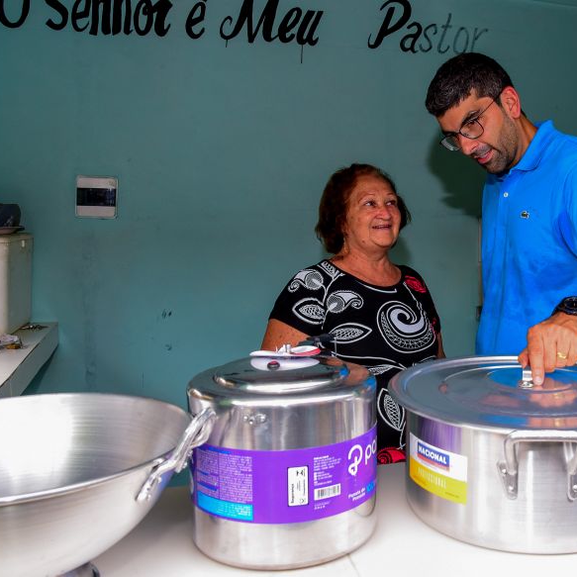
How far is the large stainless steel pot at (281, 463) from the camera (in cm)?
82.5
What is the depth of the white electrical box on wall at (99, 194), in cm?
284.6
